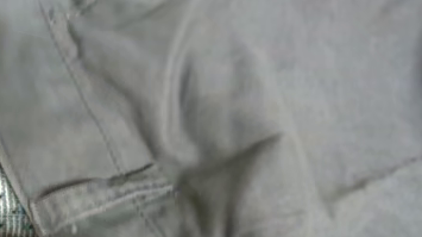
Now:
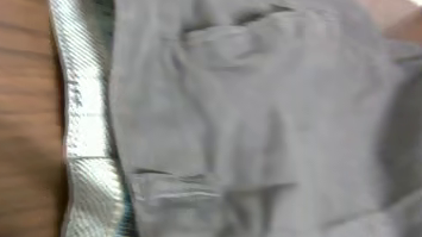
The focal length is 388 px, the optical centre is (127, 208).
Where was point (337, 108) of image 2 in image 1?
[349, 32]
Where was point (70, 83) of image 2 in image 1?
out of view
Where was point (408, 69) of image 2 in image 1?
out of view
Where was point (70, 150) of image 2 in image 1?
out of view
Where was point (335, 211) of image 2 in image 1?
[351, 169]
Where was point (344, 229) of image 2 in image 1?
[366, 191]
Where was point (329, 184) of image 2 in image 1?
[340, 133]
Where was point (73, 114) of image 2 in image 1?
out of view
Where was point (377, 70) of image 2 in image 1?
out of view
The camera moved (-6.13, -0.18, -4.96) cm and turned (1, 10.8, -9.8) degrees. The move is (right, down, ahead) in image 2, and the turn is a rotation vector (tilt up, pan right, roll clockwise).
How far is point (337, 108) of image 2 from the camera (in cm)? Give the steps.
Match in image 1: (349, 32)
Lens distortion: small
With the camera's turn undone = (349, 32) rotated by (-1, -10.8, 9.8) degrees = (282, 86)
Disparity in x = 282 - 337 = -55 px
Pixels from centre = 282 - 127 = 155 px
Depth = (focal length * move right - pixels from centre * move ahead) / disparity = (388 * (-6.13) - 155 * (-4.96)) / (-55) = (-2378.44 - (-768.8)) / (-55) = -1609.64 / (-55) = 29.3 cm
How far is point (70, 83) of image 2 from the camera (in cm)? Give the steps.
Match in image 1: out of view, so can't triangulate
Estimated depth ~ 15.0 cm
